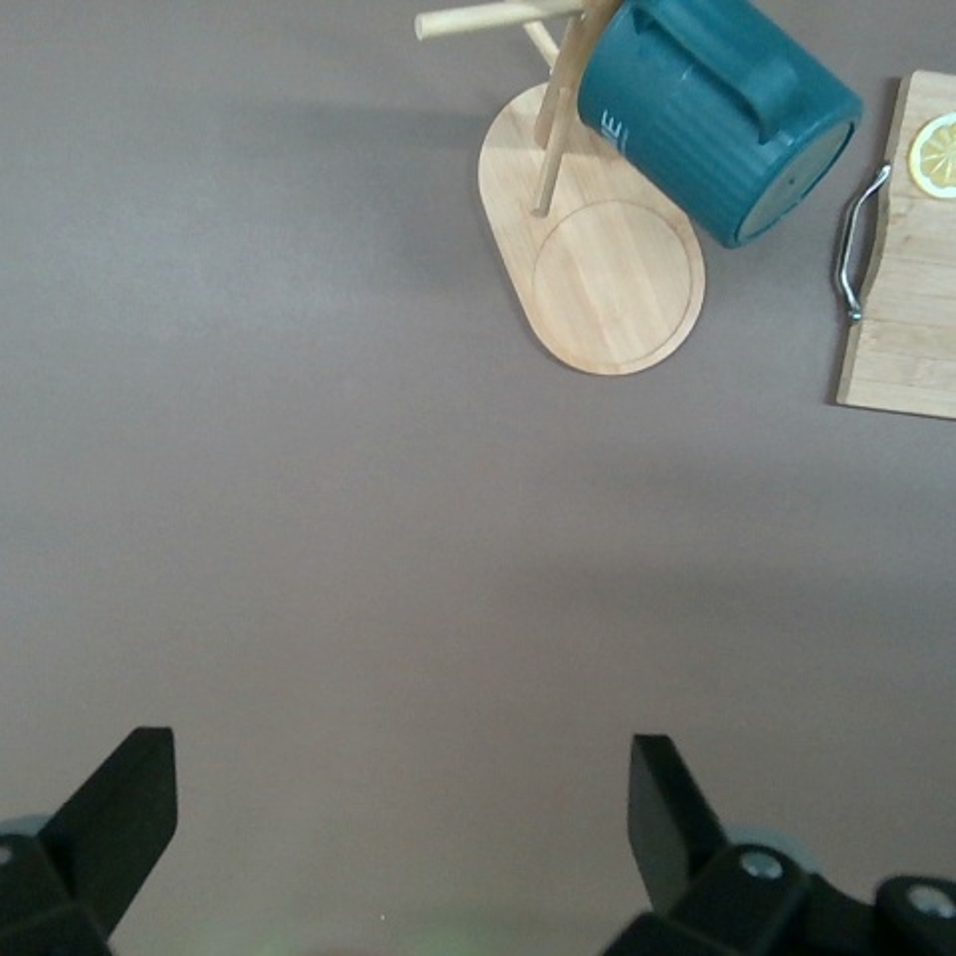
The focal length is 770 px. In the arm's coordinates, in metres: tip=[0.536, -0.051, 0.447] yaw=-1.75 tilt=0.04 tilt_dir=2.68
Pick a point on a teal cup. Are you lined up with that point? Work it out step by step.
Teal cup: at (696, 88)
Spot straight below the gripper: (446, 492)
Offset right in the image ≈ 0.110 m
Offset up in the image ≈ 0.200 m
Image right, in the arm's axes = (cos(yaw), sin(yaw)) = (cos(-1.75), sin(-1.75)) = (-0.178, -0.984)
Image up, in the arm's axes = (-sin(yaw), cos(yaw)) = (0.984, -0.178)
Move = offset right × image right + offset up × image up = 0.110 × (-0.178, -0.984) + 0.200 × (0.984, -0.178) = (0.177, -0.144) m
Target = tip + move = (0.536, -0.051) + (0.177, -0.144) = (0.713, -0.195) m
Length of the move = √(0.177² + (-0.144)²) = 0.228 m
Lined up (within 0.02 m)? 0.228 ≥ 0.02, so no
